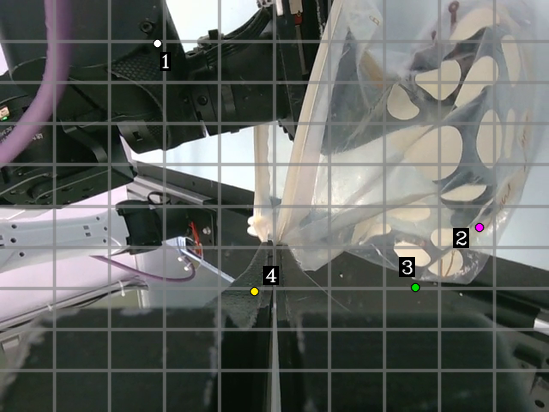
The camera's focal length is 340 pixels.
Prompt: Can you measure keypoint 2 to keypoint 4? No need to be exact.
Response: 255 mm

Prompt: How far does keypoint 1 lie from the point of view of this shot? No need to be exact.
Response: 148 mm

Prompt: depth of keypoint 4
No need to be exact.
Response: 89 mm

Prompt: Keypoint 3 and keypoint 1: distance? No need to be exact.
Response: 312 mm

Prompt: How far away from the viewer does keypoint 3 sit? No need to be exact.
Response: 334 mm

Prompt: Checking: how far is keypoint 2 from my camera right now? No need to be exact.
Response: 273 mm

